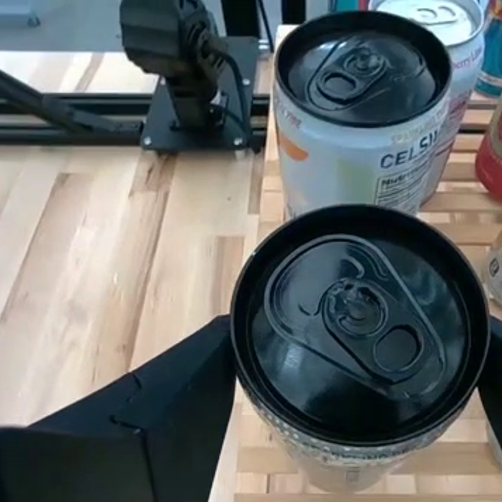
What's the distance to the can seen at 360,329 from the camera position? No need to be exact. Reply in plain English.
Relative to the camera, the can seen at 360,329 sits at a depth of 0.09 meters.
